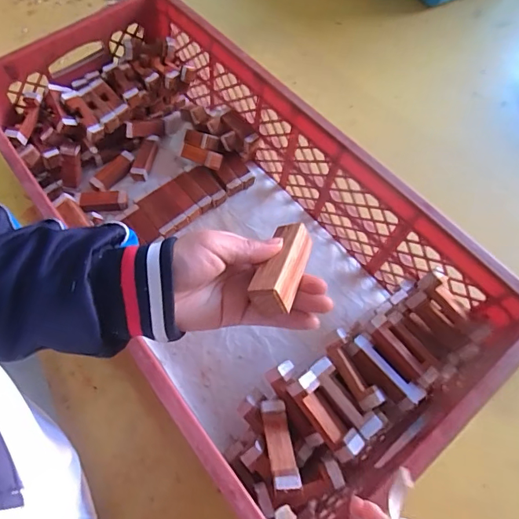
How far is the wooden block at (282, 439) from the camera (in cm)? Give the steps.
Edge pixels: (271, 399), (289, 492)
Real size ≈ 8.9 cm
Size in pixels = √((289 - 271)² + (492 - 399)²) = 95 px
Focal length ≈ 430 px
Distance = focal length × real size / size in pixels = 430 × 8.9 / 95 = 40.3 cm
